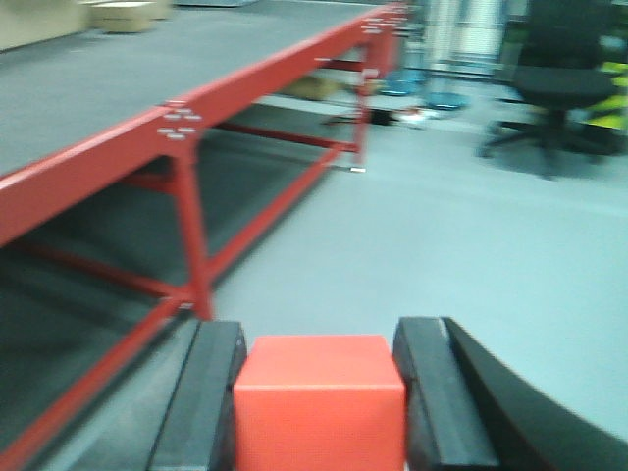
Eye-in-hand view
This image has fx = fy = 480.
**Tell me the distance from the viewpoint to the black office chair. (in m)**
2.30 m

**Is it the table at (x=108, y=163) or the point at (x=340, y=382) that's farther from the camera?**
the table at (x=108, y=163)

